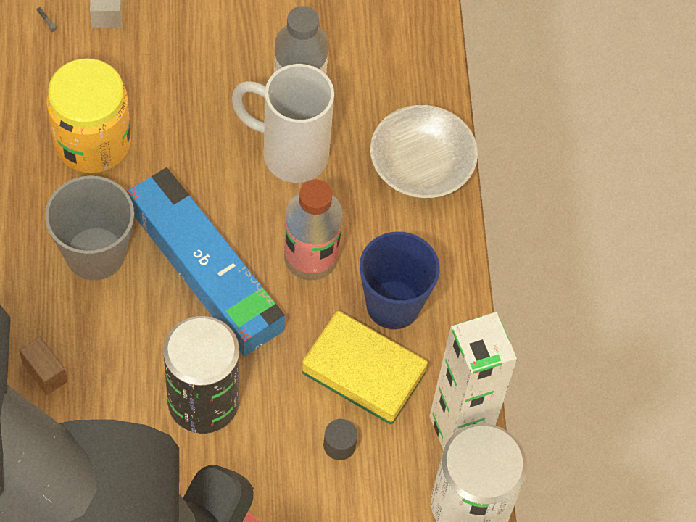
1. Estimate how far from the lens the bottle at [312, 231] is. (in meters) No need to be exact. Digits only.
1.7
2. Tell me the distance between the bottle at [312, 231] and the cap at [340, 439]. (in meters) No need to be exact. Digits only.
0.2
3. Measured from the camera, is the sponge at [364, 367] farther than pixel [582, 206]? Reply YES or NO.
NO.
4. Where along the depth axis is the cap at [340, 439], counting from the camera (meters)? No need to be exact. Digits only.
1.7
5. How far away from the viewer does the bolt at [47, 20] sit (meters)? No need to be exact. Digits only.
1.9
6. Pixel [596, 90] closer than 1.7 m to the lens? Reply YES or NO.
NO.
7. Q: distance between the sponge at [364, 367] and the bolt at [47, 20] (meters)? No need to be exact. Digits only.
0.5
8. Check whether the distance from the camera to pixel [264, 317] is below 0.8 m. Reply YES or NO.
NO.
